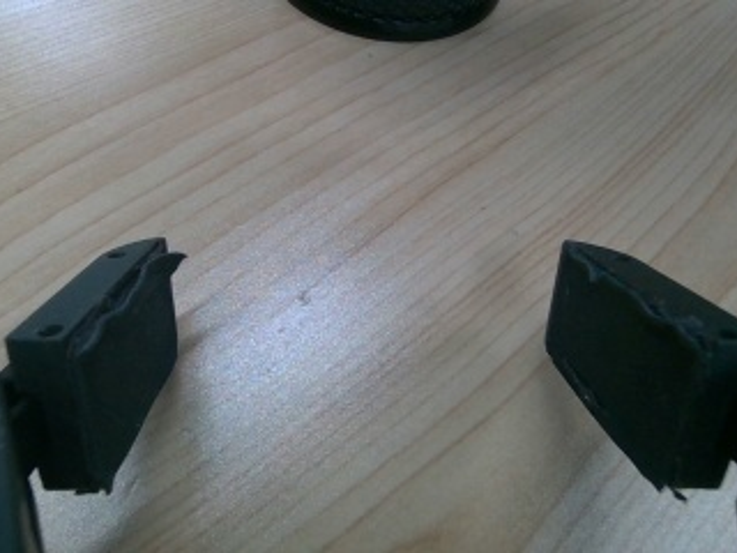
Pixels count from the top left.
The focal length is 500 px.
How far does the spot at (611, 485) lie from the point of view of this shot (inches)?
That's 4.2 inches.
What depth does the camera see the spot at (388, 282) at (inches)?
It's 4.8 inches away.
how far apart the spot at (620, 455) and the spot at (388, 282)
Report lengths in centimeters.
That's roughly 6.2 centimeters.
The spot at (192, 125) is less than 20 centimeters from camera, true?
Yes
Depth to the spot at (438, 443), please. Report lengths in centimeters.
Roughly 10.6 centimeters from the viewpoint.
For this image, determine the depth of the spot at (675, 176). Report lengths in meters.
Depth: 0.151 meters.
